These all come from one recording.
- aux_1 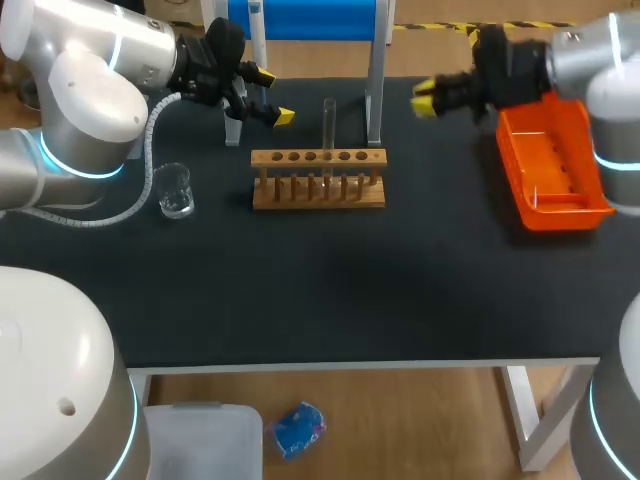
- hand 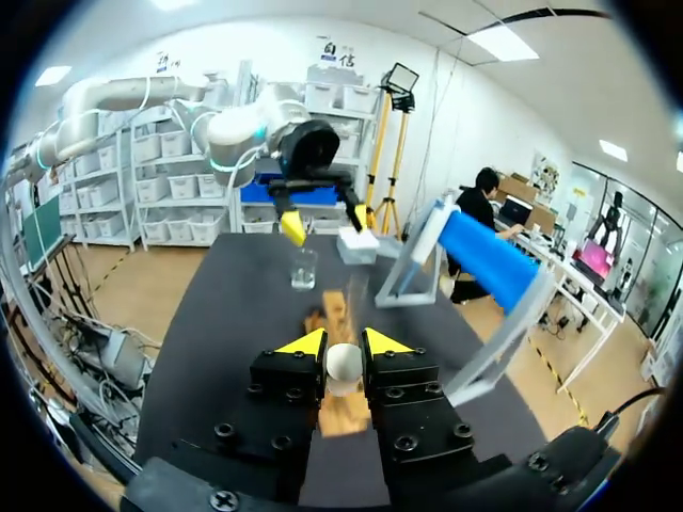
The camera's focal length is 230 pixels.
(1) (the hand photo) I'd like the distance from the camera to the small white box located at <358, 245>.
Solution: 65.6 centimetres.
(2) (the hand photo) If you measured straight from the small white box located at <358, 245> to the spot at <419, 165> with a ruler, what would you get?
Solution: 226.0 centimetres.
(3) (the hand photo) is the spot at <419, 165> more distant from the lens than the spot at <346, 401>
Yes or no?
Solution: Yes.
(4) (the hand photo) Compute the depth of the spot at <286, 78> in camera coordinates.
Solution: 175.1 centimetres.
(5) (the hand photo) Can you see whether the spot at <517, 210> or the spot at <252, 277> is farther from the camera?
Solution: The spot at <517, 210>.
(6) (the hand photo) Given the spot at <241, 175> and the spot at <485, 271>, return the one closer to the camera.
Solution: The spot at <485, 271>.
